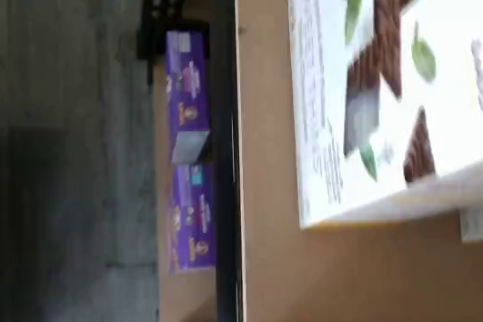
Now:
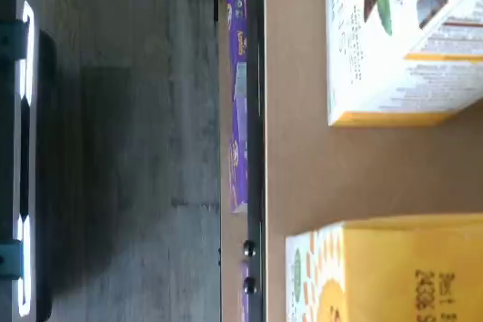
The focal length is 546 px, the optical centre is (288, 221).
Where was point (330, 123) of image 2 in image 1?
[302, 227]
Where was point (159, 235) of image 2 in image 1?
[92, 298]
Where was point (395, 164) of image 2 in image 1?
[360, 261]
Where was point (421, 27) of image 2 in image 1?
[408, 184]
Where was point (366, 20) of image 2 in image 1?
[346, 157]
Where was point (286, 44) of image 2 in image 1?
[262, 157]
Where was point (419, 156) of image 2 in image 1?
[380, 253]
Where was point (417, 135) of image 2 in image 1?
[377, 234]
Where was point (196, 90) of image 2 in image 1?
[130, 151]
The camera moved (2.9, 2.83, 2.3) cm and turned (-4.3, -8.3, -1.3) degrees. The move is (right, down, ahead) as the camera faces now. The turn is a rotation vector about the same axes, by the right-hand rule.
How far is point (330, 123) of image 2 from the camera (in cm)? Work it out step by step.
In image 1: (302, 227)
Lens distortion: small
With the camera's turn undone = (302, 227) rotated by (4.3, 8.3, 1.3) degrees = (382, 187)
Shift in y = 187 - 123 = 64 px
Pixels from centre = 187 - 221 = -34 px
Depth = (focal length × move down - pixels from centre × move ahead) / shift = (546 × 2.83 - (-34) × 2.3) / 64 = (1545.18 - (-78.2)) / 64 = 1623.38 / 64 = 25.4 cm
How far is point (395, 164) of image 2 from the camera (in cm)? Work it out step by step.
In image 1: (360, 261)
Lens distortion: small
With the camera's turn undone = (360, 261) rotated by (4.3, 8.3, 1.3) degrees = (442, 223)
Shift in y = 223 - 164 = 59 px
Pixels from centre = 223 - 221 = 2 px
Depth = (focal length × move down - pixels from centre × move ahead) / shift = (546 × 2.83 - 2 × 2.3) / 59 = (1545.18 - 4.6) / 59 = 1540.58 / 59 = 26.1 cm
